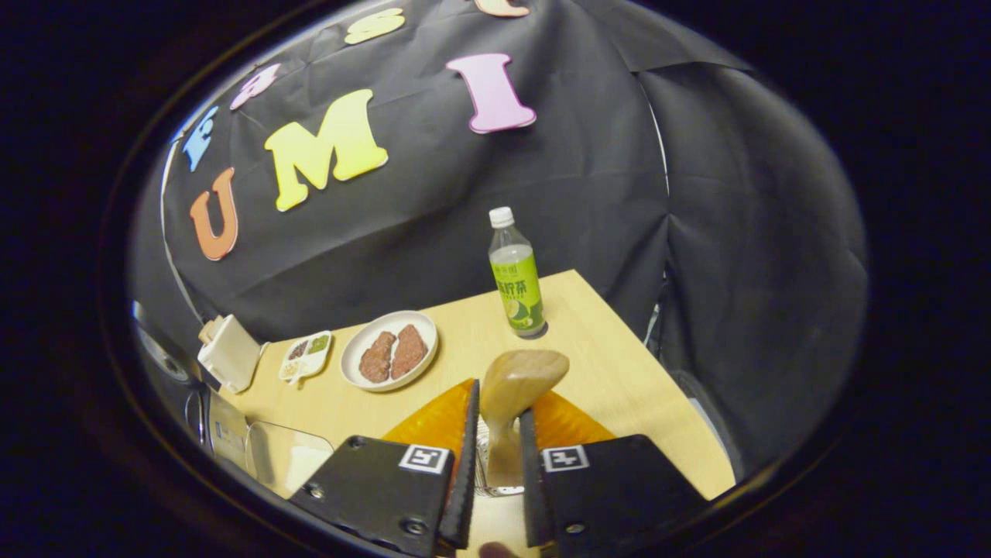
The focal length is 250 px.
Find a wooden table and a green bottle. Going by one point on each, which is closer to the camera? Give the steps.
Wooden table: pixel (604, 363), depth ≈ 30.0 cm
Green bottle: pixel (517, 279), depth ≈ 33.4 cm
Depths: 30.0 < 33.4
Answer: wooden table
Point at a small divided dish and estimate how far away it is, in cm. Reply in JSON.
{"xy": [306, 356], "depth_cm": 43.2}
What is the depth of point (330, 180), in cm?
49.8
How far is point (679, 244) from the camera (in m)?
0.62
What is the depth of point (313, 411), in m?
0.30
